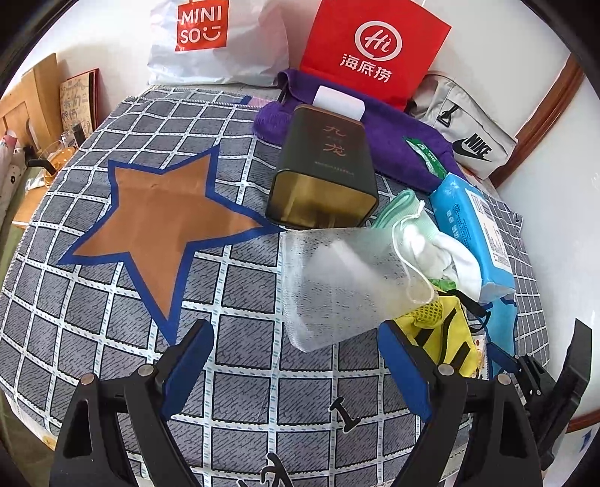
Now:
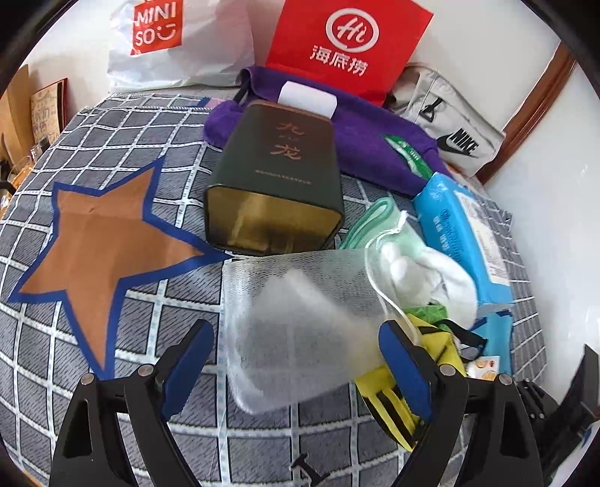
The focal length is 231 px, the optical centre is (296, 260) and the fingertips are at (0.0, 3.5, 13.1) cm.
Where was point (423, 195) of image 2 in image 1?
[438, 192]
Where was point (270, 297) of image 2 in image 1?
[320, 261]
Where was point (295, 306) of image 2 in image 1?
[339, 269]
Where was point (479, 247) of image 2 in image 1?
[485, 237]
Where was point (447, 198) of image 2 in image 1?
[458, 195]
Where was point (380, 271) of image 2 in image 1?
[404, 246]
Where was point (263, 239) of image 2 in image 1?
[311, 217]
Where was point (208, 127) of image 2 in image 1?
[258, 123]
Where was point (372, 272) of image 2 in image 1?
[398, 246]
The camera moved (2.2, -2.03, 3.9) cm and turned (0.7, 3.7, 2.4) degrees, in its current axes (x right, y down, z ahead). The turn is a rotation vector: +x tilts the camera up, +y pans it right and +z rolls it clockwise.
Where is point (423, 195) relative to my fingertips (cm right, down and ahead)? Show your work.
Match in image 1: (438, 192)
Lens distortion: too large to triangulate
Depth ~ 24.0 cm
Right of the camera ~ 15.2 cm
Down from the camera ~ -7.8 cm
Offset = (right, down, depth) - fingertips = (15.2, -7.8, 24.0) - (0.0, 3.5, 13.1) = (15.2, -11.3, 10.9) cm
Would the fingertips close on that exact spot? no
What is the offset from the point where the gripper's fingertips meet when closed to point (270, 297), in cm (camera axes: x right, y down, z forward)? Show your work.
Match in image 1: (320, 261)
Lens distortion: small
Without the rotation = (320, 261) rotated by (-0.7, -3.7, -2.4) degrees = (305, 263)
Disparity in x = 305 - 270 = 35 px
Pixels from centre = 305 - 296 = 9 px
Depth = (focal length * move right - pixels from centre * move ahead) / disparity = (231 * 2.2 - 9 * 3.9) / 35 = (508.2 - 35.1) / 35 = 473.1 / 35 = 13.5 cm
Right of the camera = (x - centre x) * depth / focal length = (270 - 296) * 13.5 / 231 = -1.5 cm
Down from the camera = (y - centre y) * depth / focal length = (297 - 260) * 13.5 / 231 = 2.2 cm
Offset = (right, down, depth) - fingertips = (-1.5, 2.2, 13.5) - (0.0, 3.5, 13.1) = (-1.5, -1.3, 0.4) cm
Would the fingertips close on that exact spot? maybe
